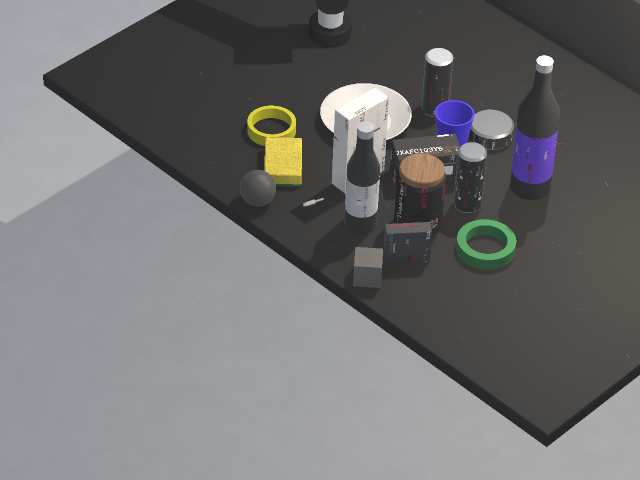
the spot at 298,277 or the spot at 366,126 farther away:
The spot at 298,277.
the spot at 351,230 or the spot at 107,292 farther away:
The spot at 107,292.
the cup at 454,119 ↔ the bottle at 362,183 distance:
34 cm.
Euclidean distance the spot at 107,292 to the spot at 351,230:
97 cm.
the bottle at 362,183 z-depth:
445 cm.
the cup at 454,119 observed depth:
471 cm.
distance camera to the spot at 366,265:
440 cm.
